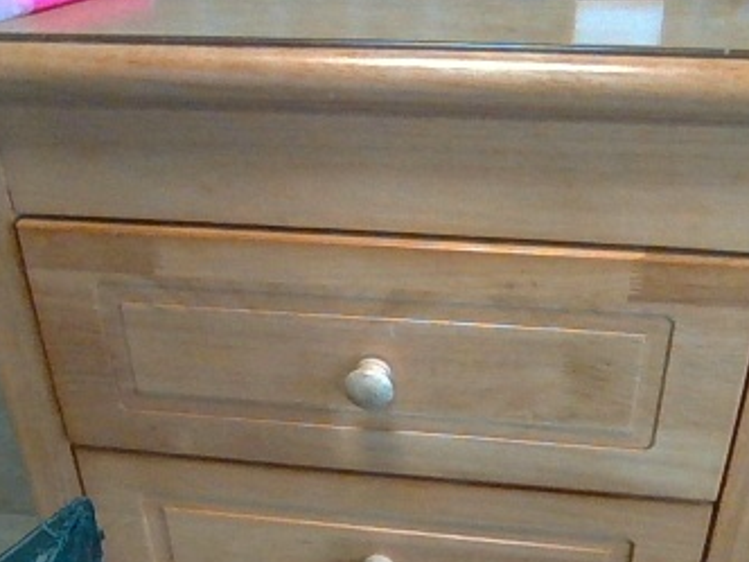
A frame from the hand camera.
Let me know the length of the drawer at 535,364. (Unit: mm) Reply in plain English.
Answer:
The longest measurement of the drawer at 535,364 is around 369mm.
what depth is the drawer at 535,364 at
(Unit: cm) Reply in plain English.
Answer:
Relative to the camera, the drawer at 535,364 sits at a depth of 45.3cm.
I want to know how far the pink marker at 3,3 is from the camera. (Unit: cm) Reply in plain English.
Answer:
Along the camera's viewing axis, the pink marker at 3,3 is 43.4cm out.
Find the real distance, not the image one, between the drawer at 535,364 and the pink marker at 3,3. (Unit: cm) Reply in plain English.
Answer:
Measured in 3D, the distance from the drawer at 535,364 to the pink marker at 3,3 is 31.6cm.
